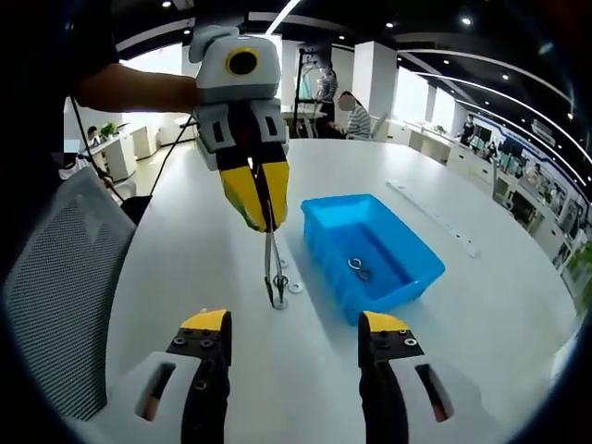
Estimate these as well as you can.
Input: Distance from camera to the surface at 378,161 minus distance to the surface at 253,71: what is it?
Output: 48.7 centimeters
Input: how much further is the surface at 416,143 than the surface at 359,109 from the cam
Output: 69.6 centimeters
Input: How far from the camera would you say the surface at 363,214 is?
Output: 30.1 centimeters
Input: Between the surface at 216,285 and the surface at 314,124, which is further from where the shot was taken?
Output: the surface at 314,124
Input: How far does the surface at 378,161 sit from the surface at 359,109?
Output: 165.0 centimeters
